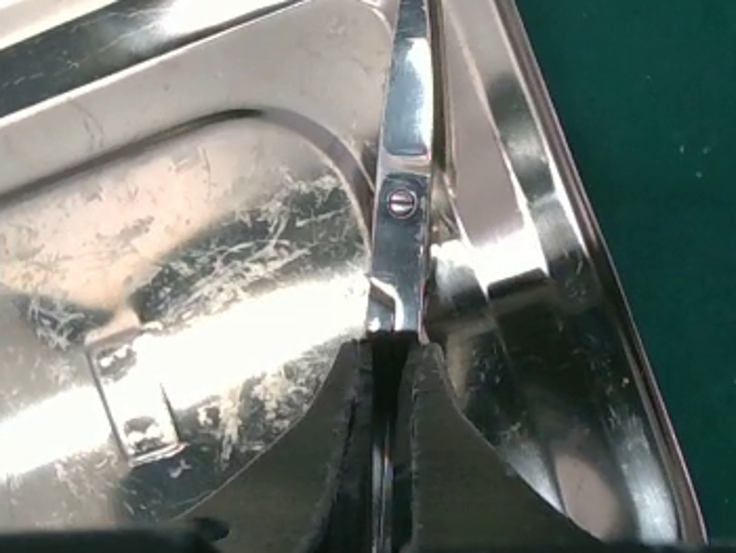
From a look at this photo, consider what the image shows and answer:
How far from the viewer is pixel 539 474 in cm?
14.9

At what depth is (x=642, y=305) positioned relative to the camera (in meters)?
0.146

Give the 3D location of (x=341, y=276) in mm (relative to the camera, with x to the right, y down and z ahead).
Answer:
(-5, 0, 153)

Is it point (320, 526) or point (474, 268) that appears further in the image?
point (474, 268)

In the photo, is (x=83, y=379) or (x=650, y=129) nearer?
(x=650, y=129)

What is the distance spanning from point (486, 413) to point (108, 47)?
0.326ft

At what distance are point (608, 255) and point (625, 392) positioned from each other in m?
0.025

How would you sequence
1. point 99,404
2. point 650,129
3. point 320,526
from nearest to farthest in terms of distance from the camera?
point 320,526 < point 650,129 < point 99,404

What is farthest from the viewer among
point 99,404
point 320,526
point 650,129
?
point 99,404

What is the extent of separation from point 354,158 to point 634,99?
5.2 cm

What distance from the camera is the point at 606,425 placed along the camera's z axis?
14.6 cm

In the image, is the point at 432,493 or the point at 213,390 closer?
the point at 432,493

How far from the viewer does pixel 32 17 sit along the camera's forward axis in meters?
0.162

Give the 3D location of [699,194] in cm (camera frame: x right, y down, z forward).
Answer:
(6.0, -1.5, 14.2)

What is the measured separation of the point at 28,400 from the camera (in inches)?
6.61

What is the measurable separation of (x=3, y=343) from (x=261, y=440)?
0.055 metres

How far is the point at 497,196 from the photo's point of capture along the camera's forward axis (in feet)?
0.481

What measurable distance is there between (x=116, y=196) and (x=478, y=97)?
7.2cm

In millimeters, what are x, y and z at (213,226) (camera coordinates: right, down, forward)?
(-29, -10, 158)

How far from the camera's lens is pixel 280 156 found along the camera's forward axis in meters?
0.154

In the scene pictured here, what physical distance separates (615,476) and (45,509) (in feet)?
0.360

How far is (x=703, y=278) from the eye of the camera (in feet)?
0.470

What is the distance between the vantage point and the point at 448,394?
0.114 m
